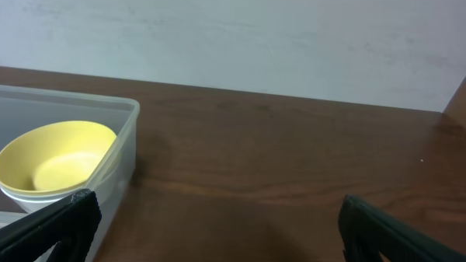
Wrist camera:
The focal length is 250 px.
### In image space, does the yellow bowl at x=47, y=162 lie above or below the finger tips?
above

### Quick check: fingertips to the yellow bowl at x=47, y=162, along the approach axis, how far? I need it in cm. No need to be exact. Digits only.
19

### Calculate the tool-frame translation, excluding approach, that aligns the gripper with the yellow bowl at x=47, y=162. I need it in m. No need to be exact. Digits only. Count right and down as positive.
[-0.21, 0.10]

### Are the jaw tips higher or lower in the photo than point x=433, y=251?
higher

